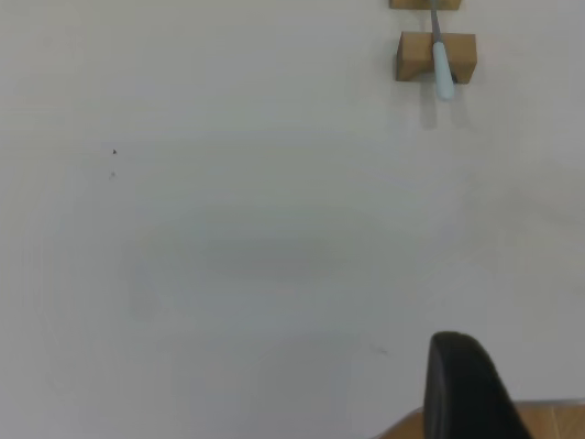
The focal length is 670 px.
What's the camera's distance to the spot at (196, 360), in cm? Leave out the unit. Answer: 47.1
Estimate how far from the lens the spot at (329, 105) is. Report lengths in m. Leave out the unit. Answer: 0.571
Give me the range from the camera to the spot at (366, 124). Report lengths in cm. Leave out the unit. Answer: 56.2
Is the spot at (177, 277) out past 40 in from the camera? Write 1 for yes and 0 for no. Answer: 0
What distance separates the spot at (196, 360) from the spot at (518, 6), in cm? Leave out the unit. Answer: 42.7
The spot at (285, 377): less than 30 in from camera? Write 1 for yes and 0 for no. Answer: 1
